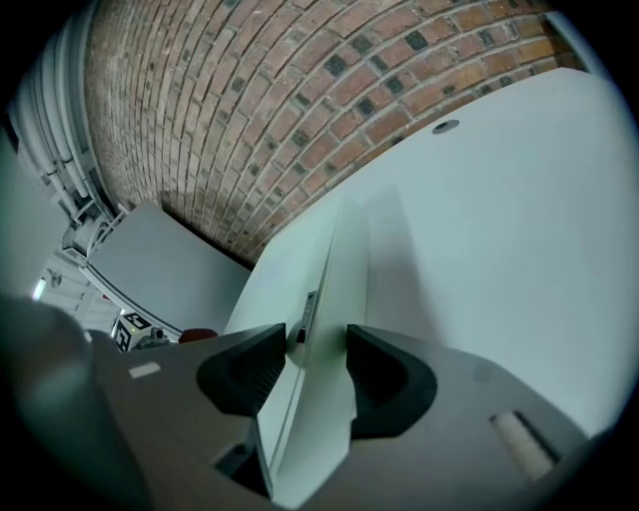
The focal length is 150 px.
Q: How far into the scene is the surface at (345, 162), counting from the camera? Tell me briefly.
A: About 37.9 centimeters.
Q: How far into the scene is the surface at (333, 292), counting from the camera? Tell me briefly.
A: About 11.2 centimeters.
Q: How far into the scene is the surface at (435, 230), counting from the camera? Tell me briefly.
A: About 12.7 centimeters.
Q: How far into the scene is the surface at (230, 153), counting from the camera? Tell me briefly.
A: About 40.8 centimeters.
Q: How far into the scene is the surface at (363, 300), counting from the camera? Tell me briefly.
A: About 13.2 centimeters.
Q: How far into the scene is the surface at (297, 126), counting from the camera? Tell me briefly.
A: About 32.5 centimeters.
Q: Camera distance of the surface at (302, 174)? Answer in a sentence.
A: The surface at (302, 174) sits about 43.6 centimeters away.
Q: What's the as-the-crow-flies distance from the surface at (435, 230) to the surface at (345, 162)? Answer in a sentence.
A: My estimate is 34.4 centimeters.
